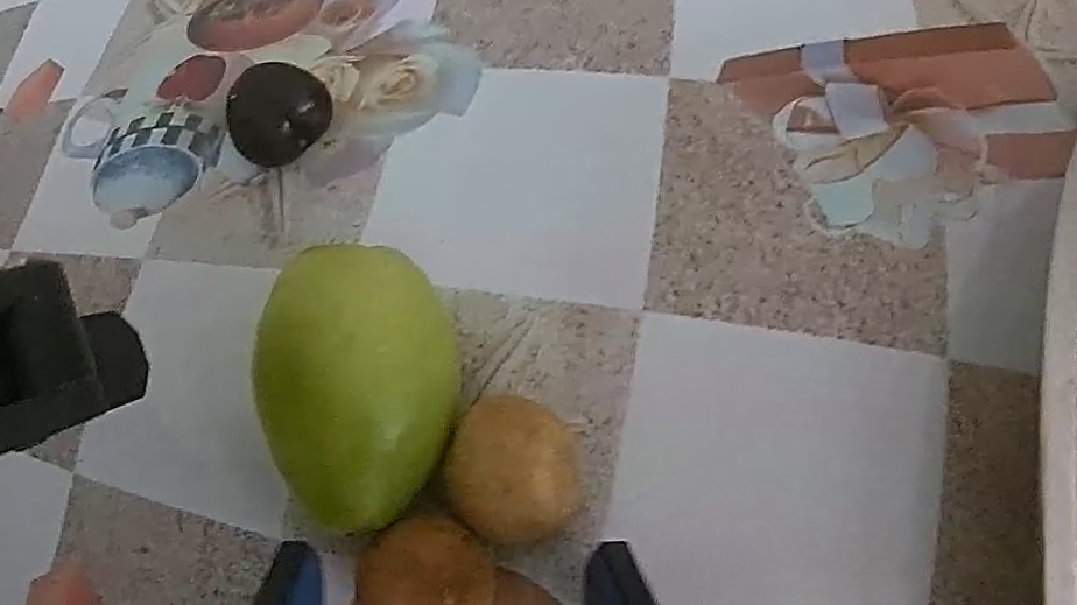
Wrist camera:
- Compare the depth of the green fruit at <356, 340> and the dark fruit at <277, 114>. Which is farther?
- the dark fruit
- The small brown fruit at <511, 468> less wide than 4.2 centimetres? (yes/no)
- yes
- would the green fruit at <356, 340> be more than 2 centimetres across
(yes/no)
- yes
